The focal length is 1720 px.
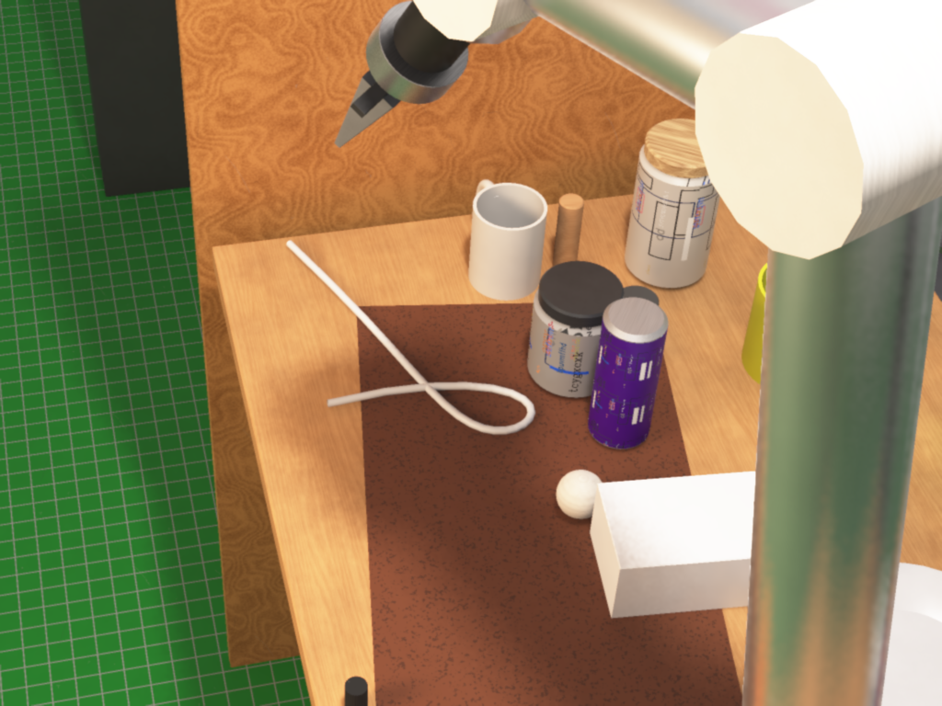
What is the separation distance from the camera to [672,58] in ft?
2.647

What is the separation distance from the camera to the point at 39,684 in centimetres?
214.1

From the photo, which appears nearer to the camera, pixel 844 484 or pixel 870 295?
pixel 870 295

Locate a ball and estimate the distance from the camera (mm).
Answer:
[578, 494], 1384 mm

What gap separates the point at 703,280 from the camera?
5.351ft

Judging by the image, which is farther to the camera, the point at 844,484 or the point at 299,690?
the point at 299,690

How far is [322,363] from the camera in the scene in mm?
1526

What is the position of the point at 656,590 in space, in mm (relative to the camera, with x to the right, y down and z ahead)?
(142, 182, 1322)

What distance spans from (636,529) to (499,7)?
0.542 m

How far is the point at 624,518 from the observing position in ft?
4.372

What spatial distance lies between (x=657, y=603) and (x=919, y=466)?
0.293 metres

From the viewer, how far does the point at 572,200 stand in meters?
1.578

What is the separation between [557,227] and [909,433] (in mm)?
777

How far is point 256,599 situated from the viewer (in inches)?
82.32

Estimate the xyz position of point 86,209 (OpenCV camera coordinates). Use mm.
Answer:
(-625, -234, 2798)

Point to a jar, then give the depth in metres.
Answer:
(671, 208), 1.547 metres

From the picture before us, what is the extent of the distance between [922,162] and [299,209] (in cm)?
102.8

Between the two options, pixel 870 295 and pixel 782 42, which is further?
pixel 870 295

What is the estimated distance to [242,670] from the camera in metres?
2.170
